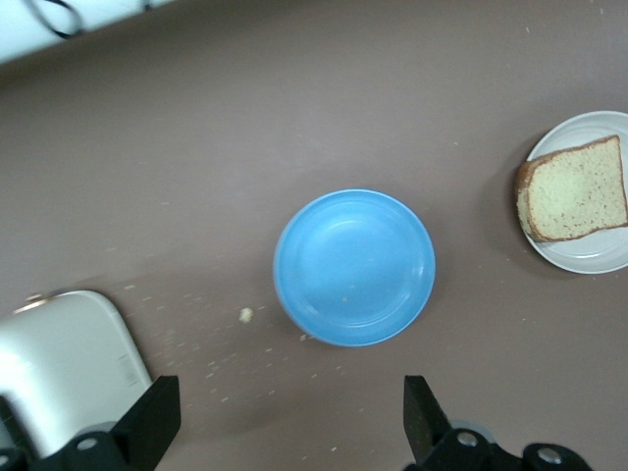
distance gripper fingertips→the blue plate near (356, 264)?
13.1 inches.
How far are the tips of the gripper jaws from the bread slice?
17.6 inches.
